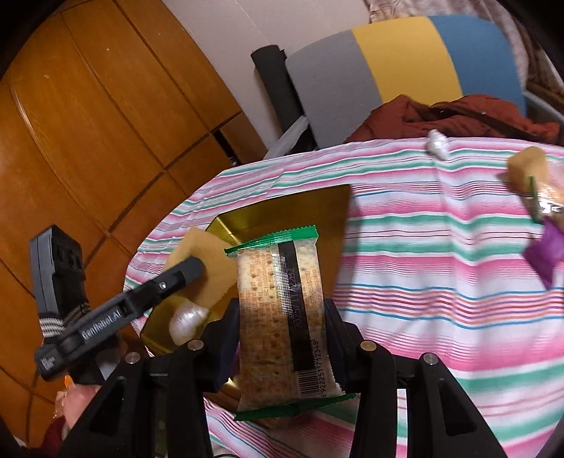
Depth to the spot at pixel (285, 111), please. No need to be exact.
Maybe 100 cm.
Estimate, in the real 3D scene, the distance from the spot at pixel (281, 314) to the spot at pixel (372, 162). No need to be exact.
About 35 cm.
How far is the spot at pixel (187, 145) to the spot at pixel (183, 122)? No need to be exact.
I'd say 13 cm.
Is the camera closer to the spot at pixel (233, 119) than to the spot at pixel (281, 314)? Write 1 for yes and 0 for no.
0
Of the two, the spot at pixel (284, 72) and the spot at pixel (372, 162), which is closest to the camera?
The spot at pixel (372, 162) is closest.
How far from the camera would you say the spot at pixel (187, 145) is? No need to be exact.
Roughly 93 cm.
Could you check if the spot at pixel (183, 122) is closer to the camera than 160 cm? Write 1 for yes and 0 for no.
1
